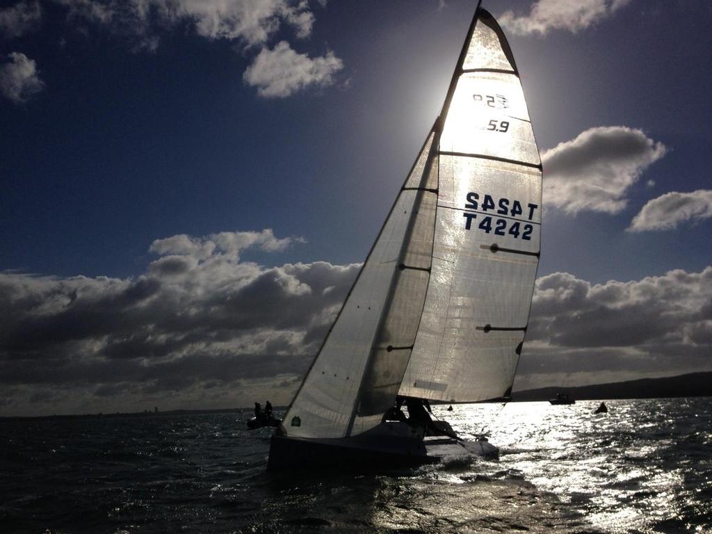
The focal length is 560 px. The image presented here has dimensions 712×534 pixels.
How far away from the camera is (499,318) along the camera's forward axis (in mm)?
17422

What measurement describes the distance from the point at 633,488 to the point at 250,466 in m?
12.2

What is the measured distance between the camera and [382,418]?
15.5 meters

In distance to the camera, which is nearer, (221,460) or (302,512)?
(302,512)

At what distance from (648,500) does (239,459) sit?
15.7m

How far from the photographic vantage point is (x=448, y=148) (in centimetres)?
1736

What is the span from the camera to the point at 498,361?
17.8 m

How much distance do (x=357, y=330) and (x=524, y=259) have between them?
5.93 meters

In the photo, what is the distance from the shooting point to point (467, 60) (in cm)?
1797

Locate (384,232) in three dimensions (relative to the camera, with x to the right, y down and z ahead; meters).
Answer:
(0.80, -0.98, 16.05)

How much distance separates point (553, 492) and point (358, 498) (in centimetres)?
455

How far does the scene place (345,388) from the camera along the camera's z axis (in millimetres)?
15070

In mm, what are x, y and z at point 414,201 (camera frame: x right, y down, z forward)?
(1672, -1892, 16234)

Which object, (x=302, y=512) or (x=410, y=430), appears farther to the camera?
(x=410, y=430)

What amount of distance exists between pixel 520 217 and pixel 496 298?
8.51ft

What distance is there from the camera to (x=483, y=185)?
17.2 meters

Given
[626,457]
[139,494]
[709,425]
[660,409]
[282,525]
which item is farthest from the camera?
[660,409]

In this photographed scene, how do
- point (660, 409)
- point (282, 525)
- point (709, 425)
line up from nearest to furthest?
point (282, 525) < point (709, 425) < point (660, 409)

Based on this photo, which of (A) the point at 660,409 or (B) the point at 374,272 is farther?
(A) the point at 660,409

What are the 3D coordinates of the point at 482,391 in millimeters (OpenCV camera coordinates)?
(3982, 3895, 17688)

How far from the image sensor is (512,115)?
57.7 feet

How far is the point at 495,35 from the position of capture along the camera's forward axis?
720 inches

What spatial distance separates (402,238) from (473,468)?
6950mm
